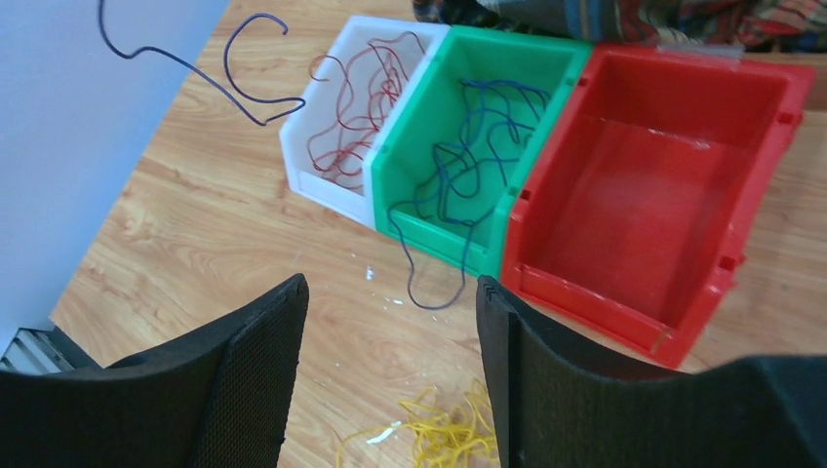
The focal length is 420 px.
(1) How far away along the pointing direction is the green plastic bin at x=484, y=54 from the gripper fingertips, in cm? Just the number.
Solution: 25.7
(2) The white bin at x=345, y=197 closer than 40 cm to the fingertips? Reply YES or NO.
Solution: YES
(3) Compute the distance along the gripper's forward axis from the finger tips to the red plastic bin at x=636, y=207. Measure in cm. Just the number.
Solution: 13.6
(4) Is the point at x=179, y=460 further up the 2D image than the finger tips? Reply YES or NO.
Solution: NO
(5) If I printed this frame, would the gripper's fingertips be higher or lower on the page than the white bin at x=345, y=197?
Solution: lower
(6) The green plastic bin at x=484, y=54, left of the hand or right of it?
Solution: right
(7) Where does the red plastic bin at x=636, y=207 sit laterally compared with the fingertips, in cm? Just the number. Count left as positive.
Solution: -17.6
